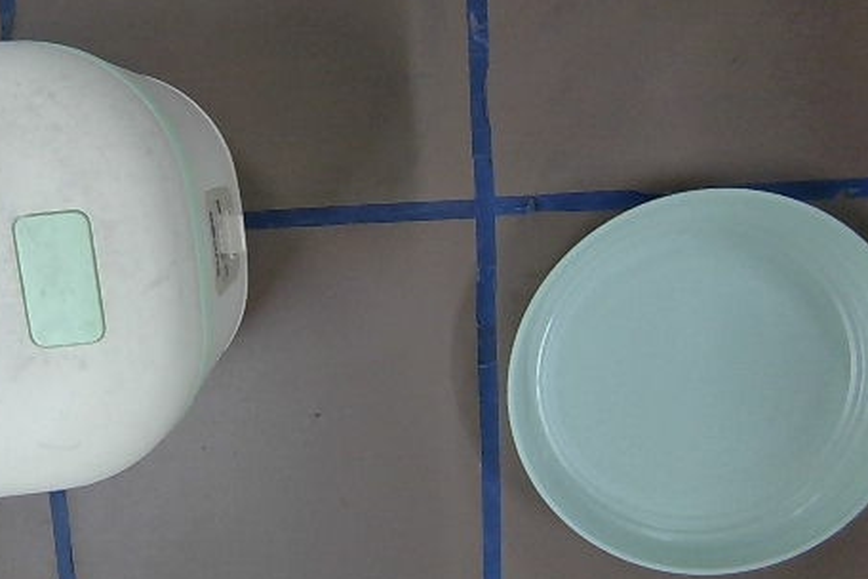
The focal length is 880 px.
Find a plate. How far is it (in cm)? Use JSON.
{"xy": [714, 355], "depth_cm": 45.6}
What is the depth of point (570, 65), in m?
0.446
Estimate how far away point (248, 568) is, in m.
0.510
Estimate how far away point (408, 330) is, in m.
0.478
